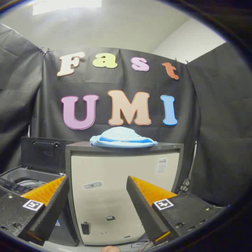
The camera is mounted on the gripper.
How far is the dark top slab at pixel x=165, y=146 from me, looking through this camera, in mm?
354mm.
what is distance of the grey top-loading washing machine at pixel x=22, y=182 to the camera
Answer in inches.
13.8in.
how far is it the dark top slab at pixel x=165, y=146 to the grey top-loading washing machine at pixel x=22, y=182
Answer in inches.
28.7in.
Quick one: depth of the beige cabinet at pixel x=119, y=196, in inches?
11.9in.
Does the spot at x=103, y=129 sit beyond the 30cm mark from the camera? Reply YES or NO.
YES.
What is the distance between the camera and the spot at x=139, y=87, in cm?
90.3cm.
